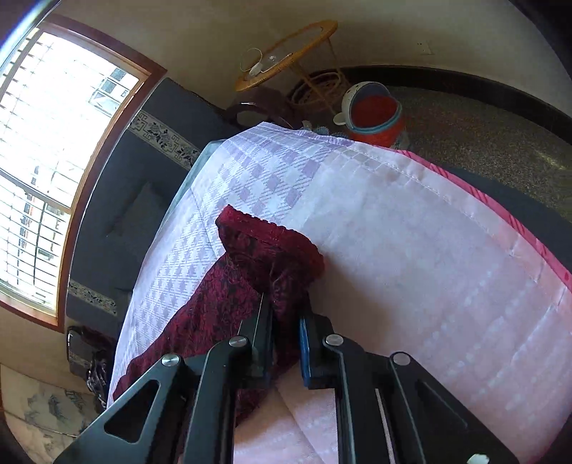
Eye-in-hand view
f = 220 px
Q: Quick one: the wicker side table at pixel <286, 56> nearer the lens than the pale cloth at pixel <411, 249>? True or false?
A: False.
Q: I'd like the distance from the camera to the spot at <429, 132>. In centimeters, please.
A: ~56.1 cm.
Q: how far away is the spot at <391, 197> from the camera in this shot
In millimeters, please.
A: ~95 mm.
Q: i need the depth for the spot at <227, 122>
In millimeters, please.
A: ~899 mm.
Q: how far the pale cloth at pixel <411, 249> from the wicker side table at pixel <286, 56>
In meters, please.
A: ~0.784 m.
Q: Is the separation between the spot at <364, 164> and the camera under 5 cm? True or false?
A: False.
